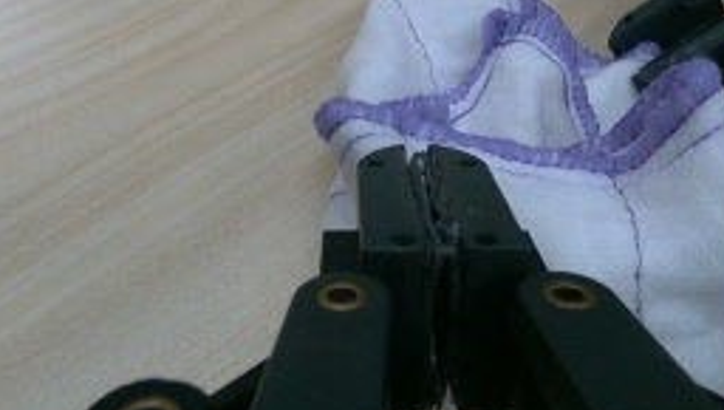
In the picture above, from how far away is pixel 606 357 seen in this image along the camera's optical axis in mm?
62

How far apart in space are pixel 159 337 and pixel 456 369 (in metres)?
0.104

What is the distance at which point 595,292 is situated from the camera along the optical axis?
0.240 feet

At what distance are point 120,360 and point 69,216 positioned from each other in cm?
4.6

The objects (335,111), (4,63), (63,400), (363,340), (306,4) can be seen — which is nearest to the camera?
(363,340)

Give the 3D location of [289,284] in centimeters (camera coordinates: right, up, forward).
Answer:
(-2.0, -2.2, 17.5)

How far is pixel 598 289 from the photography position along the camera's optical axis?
2.89 inches

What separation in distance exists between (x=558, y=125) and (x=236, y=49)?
0.113 metres

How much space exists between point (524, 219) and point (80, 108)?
14.1 centimetres

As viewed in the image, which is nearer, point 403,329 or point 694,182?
point 403,329

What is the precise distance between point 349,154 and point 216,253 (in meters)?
0.047

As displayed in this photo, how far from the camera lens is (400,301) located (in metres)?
0.081

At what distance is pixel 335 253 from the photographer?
0.092 metres

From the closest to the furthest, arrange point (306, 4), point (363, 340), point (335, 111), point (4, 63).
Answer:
point (363, 340) < point (335, 111) < point (4, 63) < point (306, 4)

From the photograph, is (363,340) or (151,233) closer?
(363,340)

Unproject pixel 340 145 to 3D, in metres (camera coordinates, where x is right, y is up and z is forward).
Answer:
(-0.006, 0.017, 0.177)

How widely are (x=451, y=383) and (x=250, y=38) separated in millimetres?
167

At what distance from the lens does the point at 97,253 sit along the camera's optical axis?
0.172 meters

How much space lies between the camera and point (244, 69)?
212 millimetres

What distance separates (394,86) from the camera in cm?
18.7

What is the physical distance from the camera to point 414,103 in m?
0.181

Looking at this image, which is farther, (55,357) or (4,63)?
(4,63)

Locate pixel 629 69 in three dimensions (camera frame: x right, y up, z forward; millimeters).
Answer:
(93, 47, 208)
